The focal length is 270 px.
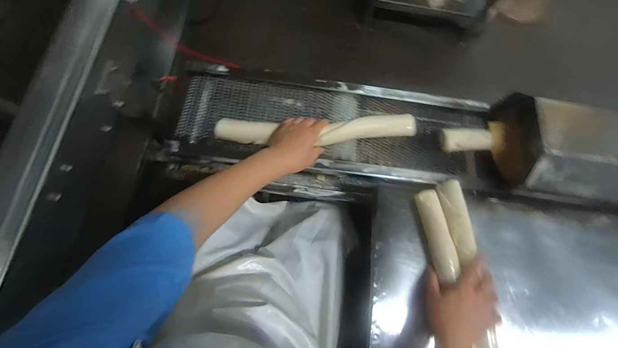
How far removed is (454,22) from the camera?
1607 mm

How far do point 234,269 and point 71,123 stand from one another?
44.1cm

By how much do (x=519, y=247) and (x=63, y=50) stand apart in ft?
3.36

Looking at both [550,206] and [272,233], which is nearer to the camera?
[550,206]

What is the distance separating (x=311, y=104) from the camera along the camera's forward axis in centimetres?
63.9

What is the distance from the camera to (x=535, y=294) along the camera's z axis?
1.789 ft

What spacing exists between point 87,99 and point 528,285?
0.99 meters

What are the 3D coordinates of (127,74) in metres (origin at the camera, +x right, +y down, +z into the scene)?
(-0.459, -0.252, 0.694)

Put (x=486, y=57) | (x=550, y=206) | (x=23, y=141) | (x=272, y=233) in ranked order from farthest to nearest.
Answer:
(x=486, y=57) → (x=272, y=233) → (x=550, y=206) → (x=23, y=141)

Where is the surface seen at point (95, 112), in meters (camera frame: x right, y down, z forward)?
(-0.463, -0.134, 0.595)

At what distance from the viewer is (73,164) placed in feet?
1.85

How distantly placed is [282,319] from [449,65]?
1885mm

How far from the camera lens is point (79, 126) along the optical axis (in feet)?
1.86

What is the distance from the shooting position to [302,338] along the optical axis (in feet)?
1.43

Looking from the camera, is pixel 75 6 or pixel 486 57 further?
pixel 486 57

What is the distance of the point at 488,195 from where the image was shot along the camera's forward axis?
2.009 feet

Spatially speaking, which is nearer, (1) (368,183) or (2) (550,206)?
(2) (550,206)

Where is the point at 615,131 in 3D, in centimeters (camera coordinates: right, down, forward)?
(62.1, -8.5, 55.7)

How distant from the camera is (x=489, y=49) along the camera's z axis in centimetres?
164.2

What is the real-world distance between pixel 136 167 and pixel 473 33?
1917mm

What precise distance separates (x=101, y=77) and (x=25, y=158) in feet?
0.73

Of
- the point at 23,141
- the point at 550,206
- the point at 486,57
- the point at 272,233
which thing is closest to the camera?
the point at 23,141

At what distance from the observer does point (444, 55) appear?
1746 millimetres
